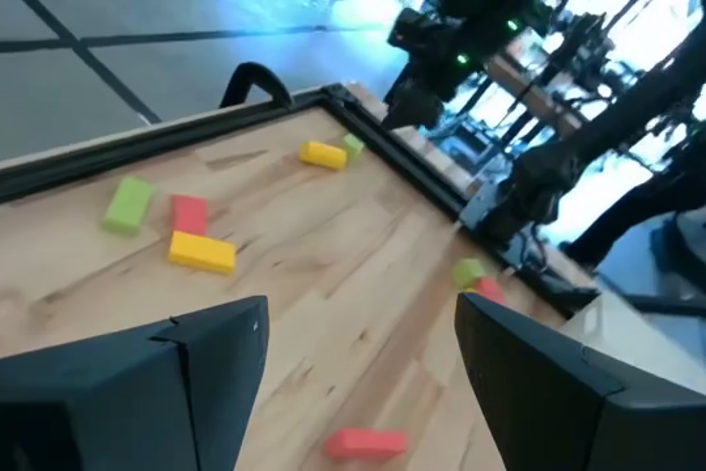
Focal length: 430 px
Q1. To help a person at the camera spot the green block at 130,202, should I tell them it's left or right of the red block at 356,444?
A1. Left.

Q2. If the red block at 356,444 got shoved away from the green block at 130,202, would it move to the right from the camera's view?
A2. Yes.

